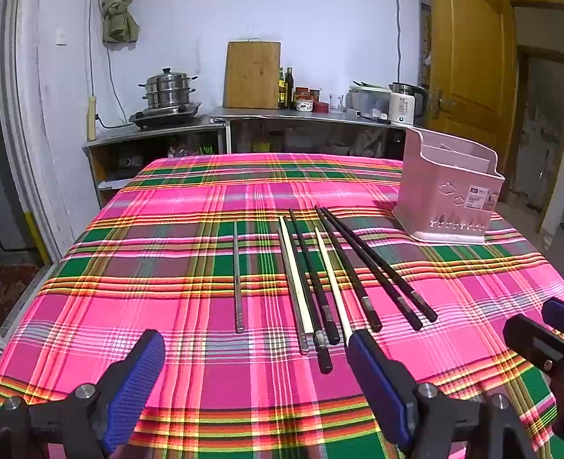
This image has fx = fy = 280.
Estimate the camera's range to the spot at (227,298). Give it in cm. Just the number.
25.2

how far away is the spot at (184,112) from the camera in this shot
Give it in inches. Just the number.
47.9

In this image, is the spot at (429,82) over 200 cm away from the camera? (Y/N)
N

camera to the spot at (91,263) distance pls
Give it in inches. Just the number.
11.0

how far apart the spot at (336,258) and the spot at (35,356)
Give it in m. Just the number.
0.332

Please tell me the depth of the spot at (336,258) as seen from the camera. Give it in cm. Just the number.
31.6

